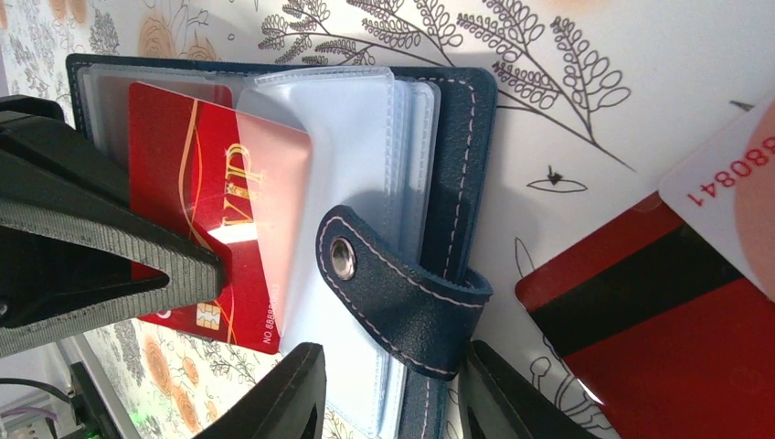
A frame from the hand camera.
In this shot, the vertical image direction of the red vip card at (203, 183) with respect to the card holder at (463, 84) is down.
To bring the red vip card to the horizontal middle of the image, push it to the right.
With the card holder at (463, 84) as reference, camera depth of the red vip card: farther.
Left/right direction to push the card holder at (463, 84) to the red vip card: left.
